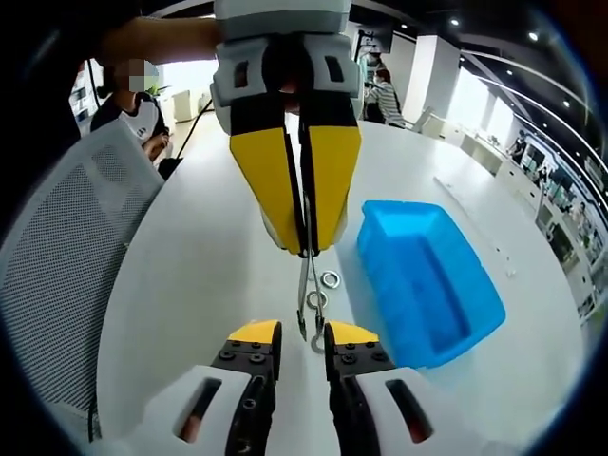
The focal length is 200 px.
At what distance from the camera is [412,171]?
40.1 cm

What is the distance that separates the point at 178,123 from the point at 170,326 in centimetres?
435.7

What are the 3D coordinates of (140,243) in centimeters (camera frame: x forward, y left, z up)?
(19.0, 20.8, -1.5)

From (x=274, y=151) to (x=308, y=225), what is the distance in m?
0.029

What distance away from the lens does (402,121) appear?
1670 millimetres

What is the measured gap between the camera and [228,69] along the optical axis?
71 millimetres

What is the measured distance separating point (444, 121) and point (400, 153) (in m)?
3.311

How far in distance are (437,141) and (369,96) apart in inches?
56.32

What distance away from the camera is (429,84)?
98.23 inches

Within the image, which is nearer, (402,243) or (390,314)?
(390,314)

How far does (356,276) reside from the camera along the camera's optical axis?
0.641 ft

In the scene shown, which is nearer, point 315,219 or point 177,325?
point 315,219

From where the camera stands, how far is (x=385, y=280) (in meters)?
0.163

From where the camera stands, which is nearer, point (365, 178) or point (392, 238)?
point (392, 238)

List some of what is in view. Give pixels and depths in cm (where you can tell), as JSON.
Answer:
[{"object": "blue rectangular container", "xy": [423, 286], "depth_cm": 18.9}, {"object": "tweezers", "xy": [304, 279]}]

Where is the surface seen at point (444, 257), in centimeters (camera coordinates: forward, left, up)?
(20.5, -17.2, -3.2)

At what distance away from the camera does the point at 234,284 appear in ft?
0.577

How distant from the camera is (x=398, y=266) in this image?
0.146m
